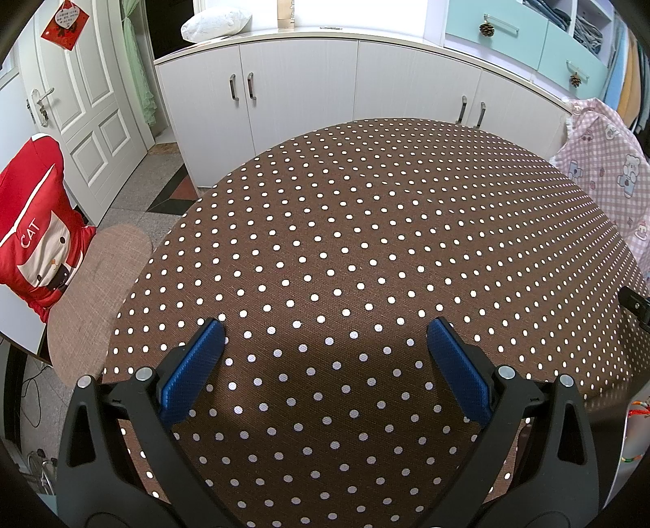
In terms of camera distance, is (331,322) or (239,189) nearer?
(331,322)

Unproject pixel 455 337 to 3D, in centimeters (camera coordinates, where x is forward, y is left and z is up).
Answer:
(8.7, -5.2, -3.5)

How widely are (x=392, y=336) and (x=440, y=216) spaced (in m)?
0.09

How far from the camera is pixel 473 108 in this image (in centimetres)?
59.8

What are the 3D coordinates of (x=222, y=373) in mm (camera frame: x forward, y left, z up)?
(96, 47, -55)

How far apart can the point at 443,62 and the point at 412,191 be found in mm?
669

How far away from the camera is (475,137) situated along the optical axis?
235 millimetres

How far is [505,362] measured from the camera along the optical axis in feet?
0.32

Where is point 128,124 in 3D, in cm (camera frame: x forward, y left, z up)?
(124.1, 147.8, 93.9)

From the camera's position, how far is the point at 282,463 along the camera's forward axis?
2.89 inches

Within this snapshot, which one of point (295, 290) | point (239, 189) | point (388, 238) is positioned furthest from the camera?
point (239, 189)

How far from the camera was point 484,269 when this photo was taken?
0.13 m

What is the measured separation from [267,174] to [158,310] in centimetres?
11.9

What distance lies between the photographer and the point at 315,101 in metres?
0.71

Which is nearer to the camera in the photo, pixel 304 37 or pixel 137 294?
pixel 137 294

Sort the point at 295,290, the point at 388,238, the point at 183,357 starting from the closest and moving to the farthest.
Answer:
the point at 183,357
the point at 295,290
the point at 388,238

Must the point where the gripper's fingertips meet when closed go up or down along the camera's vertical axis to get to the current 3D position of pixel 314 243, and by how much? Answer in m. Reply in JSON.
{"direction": "up", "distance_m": 0.039}

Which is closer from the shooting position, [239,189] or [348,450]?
[348,450]

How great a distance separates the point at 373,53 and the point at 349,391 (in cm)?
78.3

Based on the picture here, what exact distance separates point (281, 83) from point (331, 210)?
0.74m

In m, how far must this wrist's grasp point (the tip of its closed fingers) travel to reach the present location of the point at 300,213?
0.06

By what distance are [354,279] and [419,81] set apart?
739 mm

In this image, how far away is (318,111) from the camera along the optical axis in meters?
0.74

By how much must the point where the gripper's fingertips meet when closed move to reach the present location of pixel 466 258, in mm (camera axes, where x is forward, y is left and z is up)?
(4, -84, 30)

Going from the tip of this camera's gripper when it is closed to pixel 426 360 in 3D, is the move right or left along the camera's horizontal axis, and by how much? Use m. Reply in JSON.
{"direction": "right", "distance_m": 0.046}

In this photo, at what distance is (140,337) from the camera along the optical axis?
0.10 m

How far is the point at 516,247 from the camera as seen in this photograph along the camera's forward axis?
0.14m
